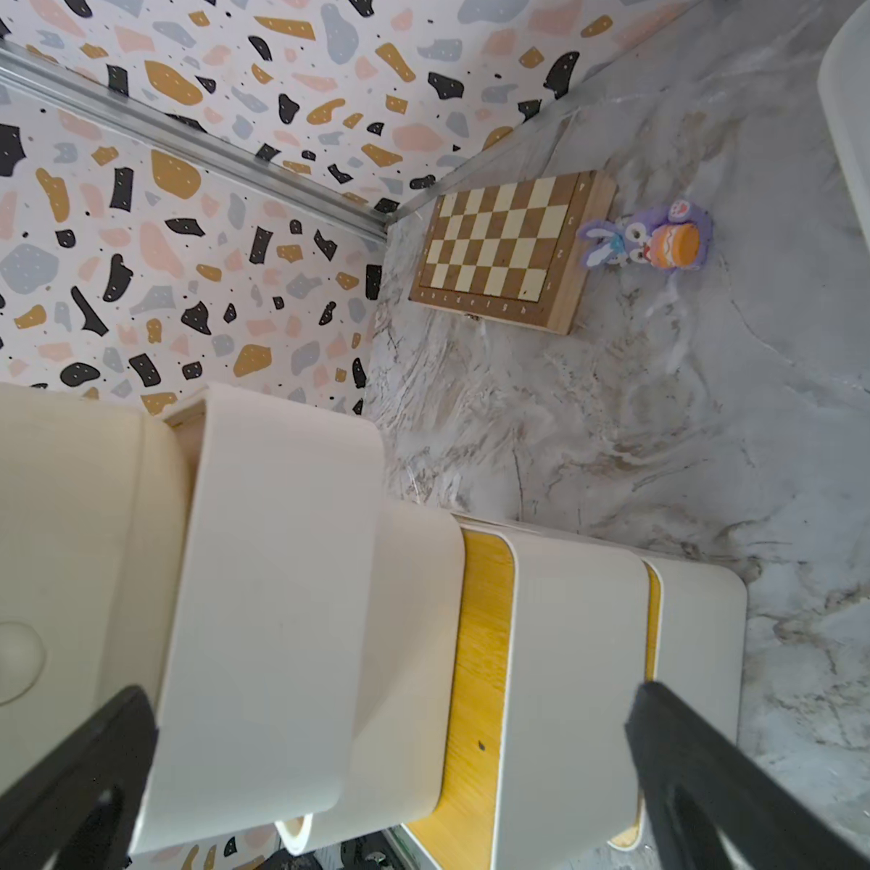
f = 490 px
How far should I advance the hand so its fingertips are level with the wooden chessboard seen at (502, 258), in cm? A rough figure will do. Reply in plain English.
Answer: The fingertips would draw even with the wooden chessboard seen at (502, 258) after a forward move of 42 cm.
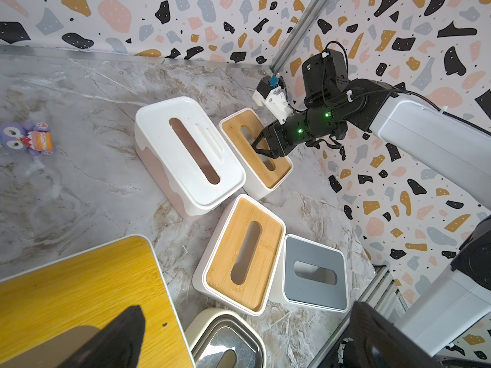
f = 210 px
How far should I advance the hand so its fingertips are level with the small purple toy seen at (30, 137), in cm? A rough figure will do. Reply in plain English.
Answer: The fingertips would draw even with the small purple toy seen at (30, 137) after a forward move of 25 cm.
